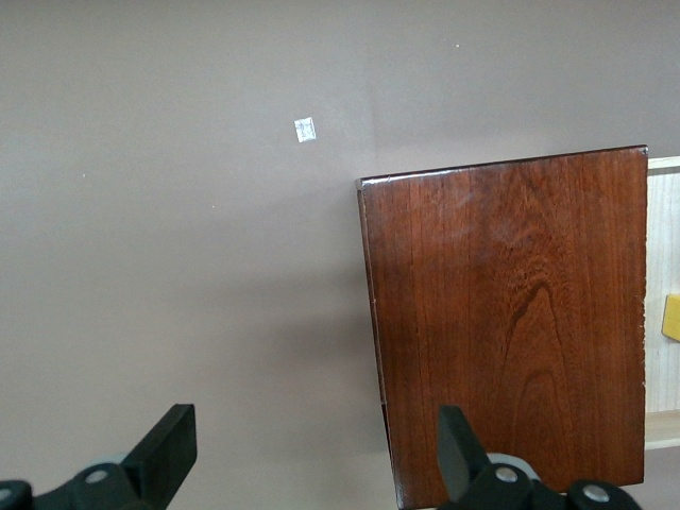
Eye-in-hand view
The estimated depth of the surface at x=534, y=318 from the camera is 38.6 centimeters.
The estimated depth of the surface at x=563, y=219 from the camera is 36.9 centimeters.
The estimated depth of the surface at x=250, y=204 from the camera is 57.2 centimeters.
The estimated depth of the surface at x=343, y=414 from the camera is 62.8 centimeters.
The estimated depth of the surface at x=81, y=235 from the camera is 57.7 centimeters.
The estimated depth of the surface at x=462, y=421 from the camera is 13.4 centimeters.
